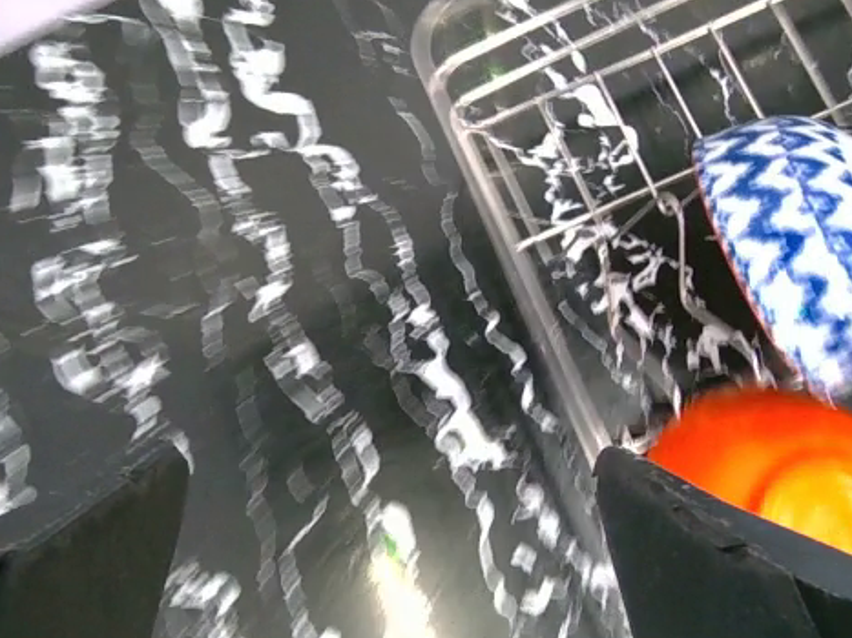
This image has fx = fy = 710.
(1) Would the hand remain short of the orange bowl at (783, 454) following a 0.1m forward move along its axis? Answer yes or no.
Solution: No.
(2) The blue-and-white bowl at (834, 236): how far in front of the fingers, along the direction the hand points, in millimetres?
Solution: Roughly 100mm.
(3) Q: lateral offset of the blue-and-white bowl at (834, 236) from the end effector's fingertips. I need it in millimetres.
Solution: Right by 142mm.
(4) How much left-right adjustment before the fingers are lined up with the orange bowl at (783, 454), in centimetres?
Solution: Right by 14.6cm.
